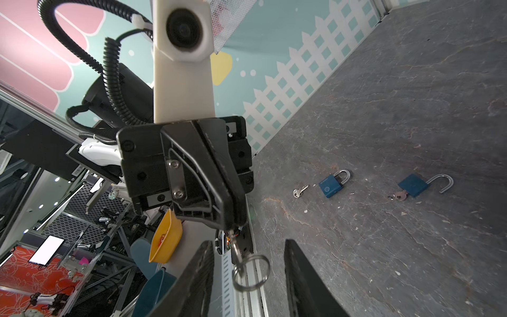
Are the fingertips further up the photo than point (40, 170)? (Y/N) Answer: N
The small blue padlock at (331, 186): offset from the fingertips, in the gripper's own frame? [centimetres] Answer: right: 17 cm, down: 13 cm, forward: 23 cm
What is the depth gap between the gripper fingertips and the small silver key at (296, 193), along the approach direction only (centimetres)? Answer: ~28 cm
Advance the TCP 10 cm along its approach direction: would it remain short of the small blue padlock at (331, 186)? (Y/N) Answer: Y
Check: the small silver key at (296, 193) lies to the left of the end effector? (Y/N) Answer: N
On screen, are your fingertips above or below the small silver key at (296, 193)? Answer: below
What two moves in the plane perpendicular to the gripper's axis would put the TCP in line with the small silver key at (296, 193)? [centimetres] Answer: right: 12 cm, down: 19 cm
